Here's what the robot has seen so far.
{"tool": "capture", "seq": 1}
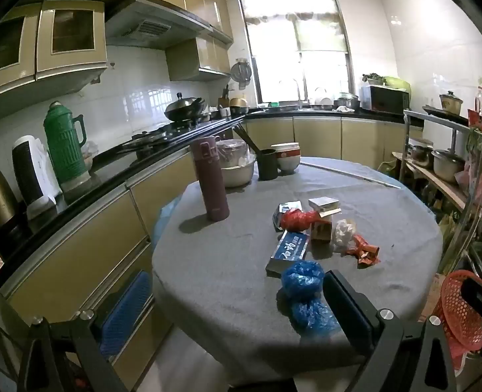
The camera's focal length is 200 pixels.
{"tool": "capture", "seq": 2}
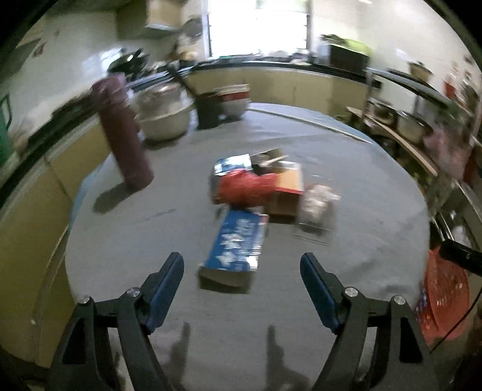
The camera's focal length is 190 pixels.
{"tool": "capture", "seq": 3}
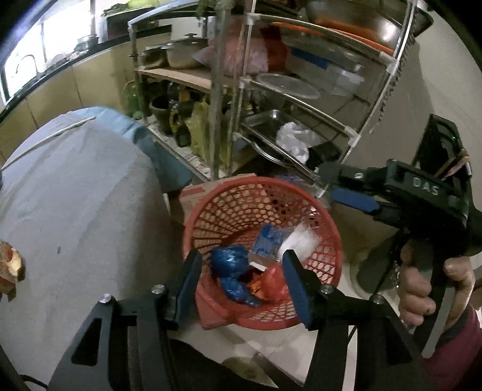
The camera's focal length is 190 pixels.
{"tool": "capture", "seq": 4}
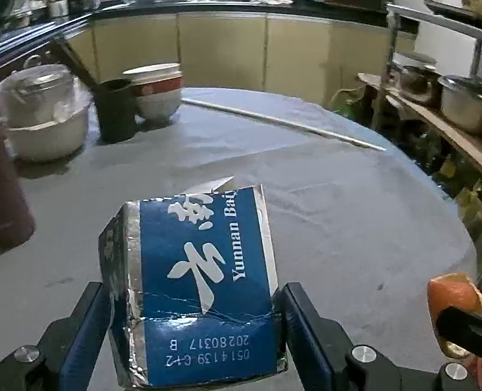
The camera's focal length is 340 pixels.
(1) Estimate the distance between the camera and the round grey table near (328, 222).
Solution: 442 millimetres
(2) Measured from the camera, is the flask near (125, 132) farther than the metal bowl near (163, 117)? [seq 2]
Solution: no
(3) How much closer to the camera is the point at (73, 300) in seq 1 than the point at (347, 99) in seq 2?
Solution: 872 millimetres
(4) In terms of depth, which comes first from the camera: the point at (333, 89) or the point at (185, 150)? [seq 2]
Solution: the point at (185, 150)
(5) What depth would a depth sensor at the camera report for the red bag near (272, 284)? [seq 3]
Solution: 272 millimetres
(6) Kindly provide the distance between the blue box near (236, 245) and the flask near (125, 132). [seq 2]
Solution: 259 millimetres
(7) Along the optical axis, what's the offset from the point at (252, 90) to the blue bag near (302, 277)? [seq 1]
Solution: -1889 millimetres
